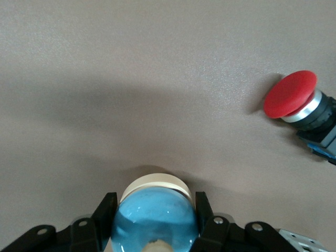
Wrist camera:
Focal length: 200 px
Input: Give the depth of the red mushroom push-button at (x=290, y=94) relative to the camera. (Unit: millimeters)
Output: 132 millimeters.
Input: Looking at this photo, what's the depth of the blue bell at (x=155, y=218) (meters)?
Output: 0.119 meters.
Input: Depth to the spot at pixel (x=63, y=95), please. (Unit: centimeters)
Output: 15.9 centimeters.
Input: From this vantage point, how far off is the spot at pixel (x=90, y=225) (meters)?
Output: 0.110 meters.
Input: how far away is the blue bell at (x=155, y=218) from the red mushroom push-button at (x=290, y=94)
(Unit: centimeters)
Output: 11.6 centimeters.
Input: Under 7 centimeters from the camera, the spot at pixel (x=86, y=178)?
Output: No.
